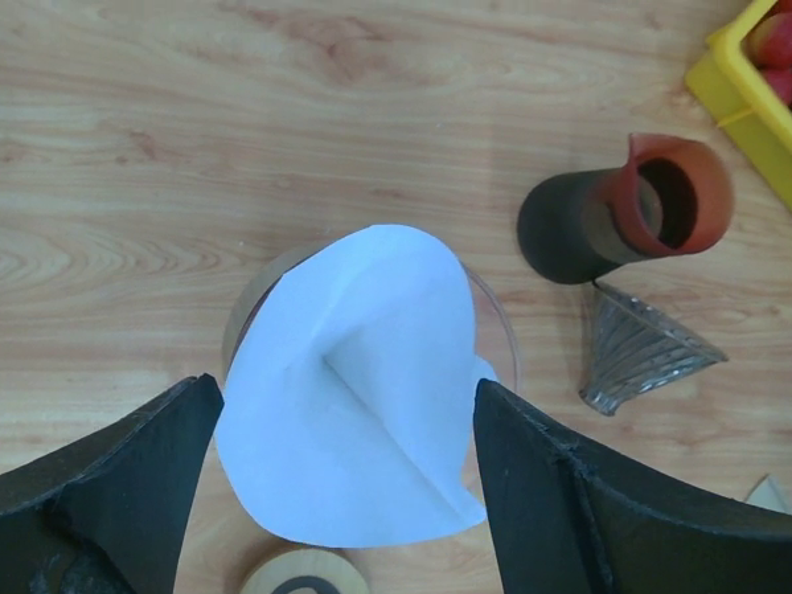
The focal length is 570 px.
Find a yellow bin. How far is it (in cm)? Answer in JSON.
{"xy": [756, 119], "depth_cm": 46.6}
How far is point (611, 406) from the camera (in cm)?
44.9
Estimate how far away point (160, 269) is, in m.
0.41
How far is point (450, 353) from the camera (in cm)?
19.4
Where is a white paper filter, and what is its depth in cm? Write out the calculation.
Location: (356, 371)
Opposite edges: (346, 546), (367, 230)
Apparent size = sqrt((367 - 346)**2 + (546 - 230)**2) = 317 px
Actual size ~ 10.7 cm
Distance from the camera = focal length * actual size / apparent size = 570 * 10.7 / 317 = 19.2 cm
